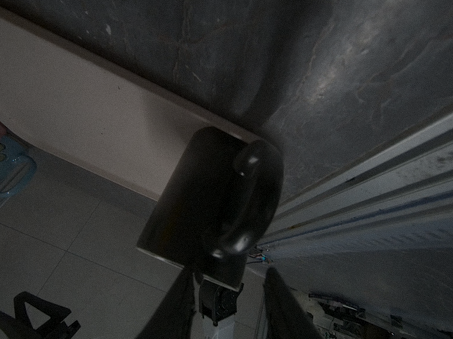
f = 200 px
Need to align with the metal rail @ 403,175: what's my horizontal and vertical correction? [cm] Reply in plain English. 12.5 centimetres right and 1.7 centimetres up in the tool frame.
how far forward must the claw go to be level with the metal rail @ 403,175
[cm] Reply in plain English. 5.8 centimetres more.
